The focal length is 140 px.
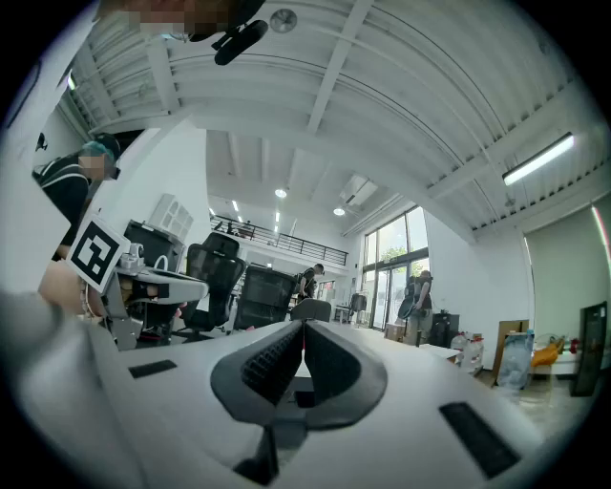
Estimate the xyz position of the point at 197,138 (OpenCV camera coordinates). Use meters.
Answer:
(-2.214, -2.204, 2.075)

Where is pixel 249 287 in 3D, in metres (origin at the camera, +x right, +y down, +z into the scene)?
(-0.530, 0.385, 1.264)

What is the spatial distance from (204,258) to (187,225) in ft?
8.467

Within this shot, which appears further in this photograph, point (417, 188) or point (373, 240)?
point (373, 240)

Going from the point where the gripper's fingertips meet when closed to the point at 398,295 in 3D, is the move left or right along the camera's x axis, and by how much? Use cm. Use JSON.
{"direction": "right", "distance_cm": 316.7}

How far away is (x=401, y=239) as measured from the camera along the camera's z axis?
482.2 centimetres

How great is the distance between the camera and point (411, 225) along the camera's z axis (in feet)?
14.596

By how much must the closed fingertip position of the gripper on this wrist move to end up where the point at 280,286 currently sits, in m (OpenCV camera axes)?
(-0.242, 0.319, 1.215)

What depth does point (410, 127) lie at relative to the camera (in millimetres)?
1110

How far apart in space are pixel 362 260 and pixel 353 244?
1087 millimetres

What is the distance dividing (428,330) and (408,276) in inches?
102.35

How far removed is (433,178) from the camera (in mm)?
1581

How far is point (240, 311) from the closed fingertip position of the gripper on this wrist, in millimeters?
1377

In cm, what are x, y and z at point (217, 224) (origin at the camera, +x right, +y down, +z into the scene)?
(-428.9, -104.9, 623.2)

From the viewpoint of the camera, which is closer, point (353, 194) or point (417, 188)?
point (417, 188)

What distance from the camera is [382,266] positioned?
17.701 feet

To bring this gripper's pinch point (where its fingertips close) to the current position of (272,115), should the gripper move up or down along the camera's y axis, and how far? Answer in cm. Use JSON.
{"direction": "up", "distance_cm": 150.4}

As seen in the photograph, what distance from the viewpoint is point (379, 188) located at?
16.840 ft

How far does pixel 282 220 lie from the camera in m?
6.953

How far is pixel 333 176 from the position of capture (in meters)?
5.415

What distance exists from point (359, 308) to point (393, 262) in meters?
2.368

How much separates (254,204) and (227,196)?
1.329 m

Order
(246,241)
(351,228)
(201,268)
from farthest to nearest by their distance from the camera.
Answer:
(351,228) → (246,241) → (201,268)

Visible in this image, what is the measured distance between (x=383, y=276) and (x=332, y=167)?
184.98 inches

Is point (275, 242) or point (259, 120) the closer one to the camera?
point (259, 120)

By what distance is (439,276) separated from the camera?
9.265 ft

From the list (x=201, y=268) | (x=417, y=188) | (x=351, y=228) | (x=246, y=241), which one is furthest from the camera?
(x=351, y=228)
